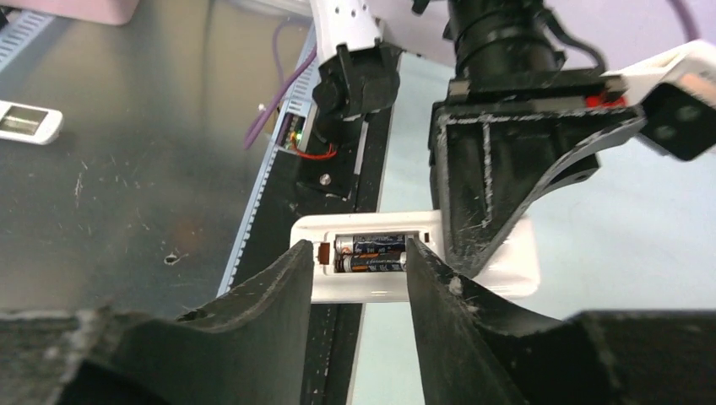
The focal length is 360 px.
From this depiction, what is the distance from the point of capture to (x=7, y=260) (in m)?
0.349

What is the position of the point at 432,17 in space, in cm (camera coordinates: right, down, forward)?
(13.5, -35.1, 67.7)

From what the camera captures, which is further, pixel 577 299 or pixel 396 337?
pixel 577 299

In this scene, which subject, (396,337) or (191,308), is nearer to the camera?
(191,308)

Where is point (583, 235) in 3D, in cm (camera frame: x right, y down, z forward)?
(34.0, 4.9, 55.2)

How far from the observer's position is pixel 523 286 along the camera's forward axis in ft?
0.584

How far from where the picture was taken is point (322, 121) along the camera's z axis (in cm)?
47.1

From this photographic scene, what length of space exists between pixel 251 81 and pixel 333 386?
1.402 feet

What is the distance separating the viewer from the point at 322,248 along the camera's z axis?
19.6cm

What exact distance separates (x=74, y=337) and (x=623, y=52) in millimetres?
886

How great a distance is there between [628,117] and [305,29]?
0.564m

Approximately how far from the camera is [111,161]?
0.423 meters

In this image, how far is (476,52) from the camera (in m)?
0.218

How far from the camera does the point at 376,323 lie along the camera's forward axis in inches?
16.15

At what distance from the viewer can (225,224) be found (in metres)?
0.419

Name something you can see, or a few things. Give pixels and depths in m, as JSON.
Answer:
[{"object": "grey sheet-metal plate", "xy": [110, 194], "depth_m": 0.404}, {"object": "dark cylindrical batteries", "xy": [378, 263], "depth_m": 0.191}]

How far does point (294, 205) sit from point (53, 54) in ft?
1.256

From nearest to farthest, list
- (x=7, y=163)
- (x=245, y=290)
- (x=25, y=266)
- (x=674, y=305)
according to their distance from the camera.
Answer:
(x=245, y=290)
(x=25, y=266)
(x=7, y=163)
(x=674, y=305)
